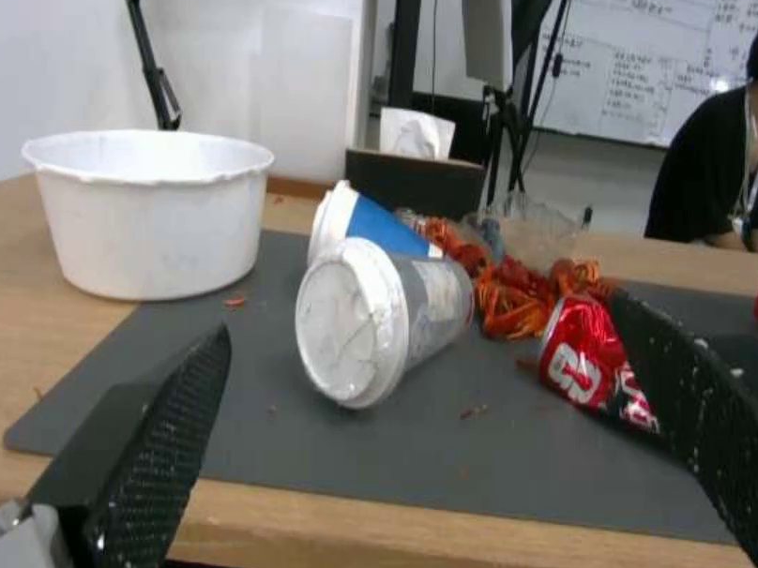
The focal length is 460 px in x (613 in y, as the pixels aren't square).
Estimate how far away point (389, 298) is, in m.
0.291
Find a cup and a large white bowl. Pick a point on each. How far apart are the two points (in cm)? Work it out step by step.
Cup: pixel (377, 311), depth ≈ 28.5 cm
Large white bowl: pixel (155, 213), depth ≈ 38.4 cm
Offset across the image ≈ 19.7 cm
Depth offset = 38.4 − 28.5 = 9.9 cm
Distance = √(offset across the image² + depth offset²) = √(19.7² + 9.9²) = 22.0 cm
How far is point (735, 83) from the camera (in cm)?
247.6
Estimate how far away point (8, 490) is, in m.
0.238
